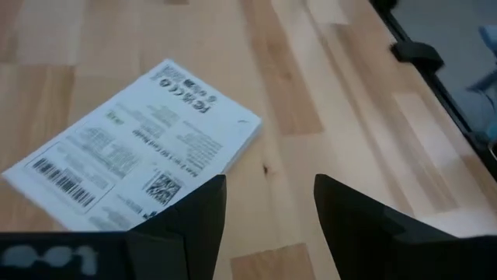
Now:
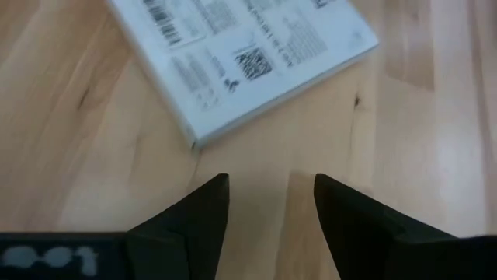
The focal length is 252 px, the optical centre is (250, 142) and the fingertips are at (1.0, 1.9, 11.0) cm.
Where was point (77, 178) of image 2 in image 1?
out of view
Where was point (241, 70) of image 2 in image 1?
[154, 200]
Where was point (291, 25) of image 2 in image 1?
[185, 140]
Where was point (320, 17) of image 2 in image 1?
[207, 121]
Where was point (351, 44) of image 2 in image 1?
[240, 131]
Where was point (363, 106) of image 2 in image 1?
[273, 172]
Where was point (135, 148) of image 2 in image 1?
out of view
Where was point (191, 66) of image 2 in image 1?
[109, 217]
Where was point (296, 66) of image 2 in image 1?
[200, 174]
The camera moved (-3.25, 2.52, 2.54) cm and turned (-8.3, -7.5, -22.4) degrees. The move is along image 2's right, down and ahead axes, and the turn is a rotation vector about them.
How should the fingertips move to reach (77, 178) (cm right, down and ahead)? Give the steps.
Match in image 1: out of view, so can't triangulate
Depth by eye ≈ 10.0 cm
Right of the camera = (x - centre x) · depth / focal length = (77 - 250) · 10.0 / 252 = -6.9 cm
Down from the camera = (y - centre y) · depth / focal length = (178 - 142) · 10.0 / 252 = 1.4 cm
From the fingertips = (right, down, depth) - fingertips = (-6.9, 1.4, 10.0) - (1.0, 1.9, 11.0) = (-7.9, -0.5, -1.0) cm
Between the fingers? no
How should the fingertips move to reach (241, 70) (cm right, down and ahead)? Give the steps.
Match in image 1: (154, 200)
Lens distortion: small
Corrected for the turn = (154, 200) rotated by (8.3, 7.5, 22.4) degrees = (183, 129)
Disparity in y = 129 - 70 = 59 px
Pixels from centre = 129 - 142 = -13 px
Depth = (focal length · move down - pixels from centre · move ahead) / disparity = (252 · 2.52 - (-13) · 2.54) / 59 = (635.04 - (-33.02)) / 59 = 668.06 / 59 = 11.3 cm
Right of the camera = (x - centre x) · depth / focal length = (241 - 250) · 11.3 / 252 = -0.4 cm
Down from the camera = (y - centre y) · depth / focal length = (70 - 142) · 11.3 / 252 = -3.2 cm
From the fingertips = (right, down, depth) - fingertips = (-0.4, -3.2, 11.3) - (1.0, 1.9, 11.0) = (-1.4, -5.1, 0.3) cm
Between the fingers? no
